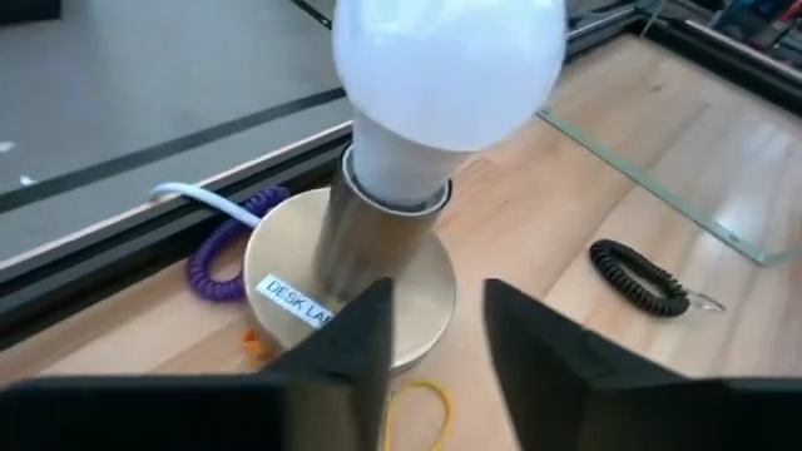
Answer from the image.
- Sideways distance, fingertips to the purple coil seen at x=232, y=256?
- For the purple coil seen at x=232, y=256: 9 cm left.
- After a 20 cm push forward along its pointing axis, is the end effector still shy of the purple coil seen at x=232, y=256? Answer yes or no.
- No.
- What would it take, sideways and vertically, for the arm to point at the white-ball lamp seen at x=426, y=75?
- The move is 1 cm left and 6 cm up.
